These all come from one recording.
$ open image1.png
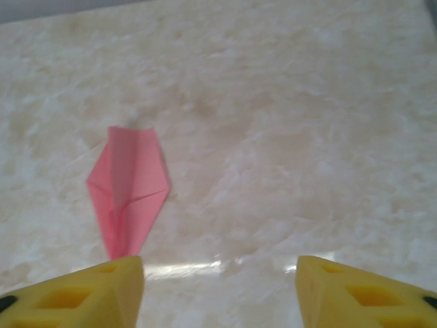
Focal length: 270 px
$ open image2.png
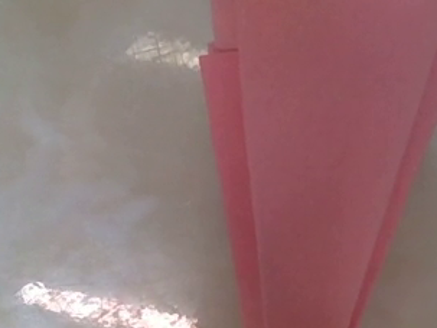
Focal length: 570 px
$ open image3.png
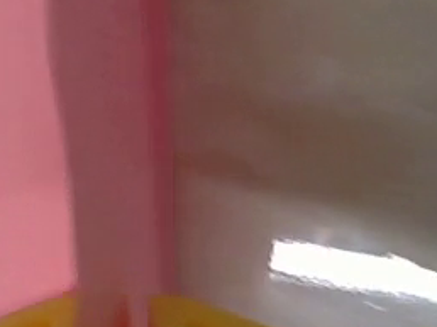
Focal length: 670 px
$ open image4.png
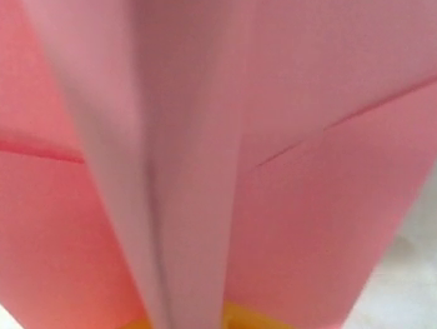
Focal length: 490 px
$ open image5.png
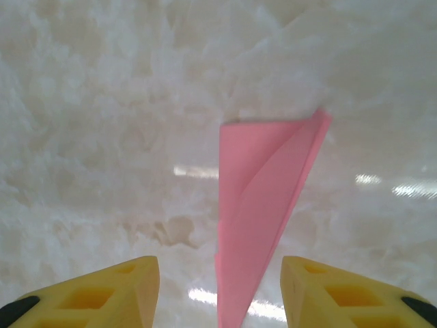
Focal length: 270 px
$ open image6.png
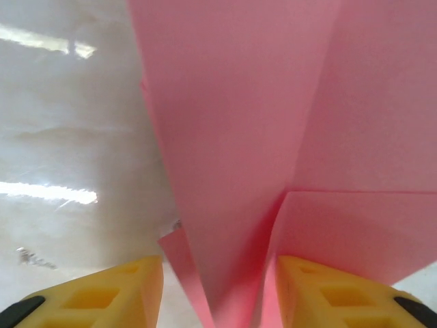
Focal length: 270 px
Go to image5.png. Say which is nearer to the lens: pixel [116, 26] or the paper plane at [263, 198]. the paper plane at [263, 198]
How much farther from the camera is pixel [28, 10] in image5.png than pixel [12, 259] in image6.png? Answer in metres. 0.193 m
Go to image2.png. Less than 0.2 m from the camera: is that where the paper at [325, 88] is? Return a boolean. true
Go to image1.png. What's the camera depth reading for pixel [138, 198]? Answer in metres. 0.344 m
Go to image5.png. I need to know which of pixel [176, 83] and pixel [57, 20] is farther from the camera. pixel [57, 20]
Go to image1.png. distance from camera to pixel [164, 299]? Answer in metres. 0.307 m
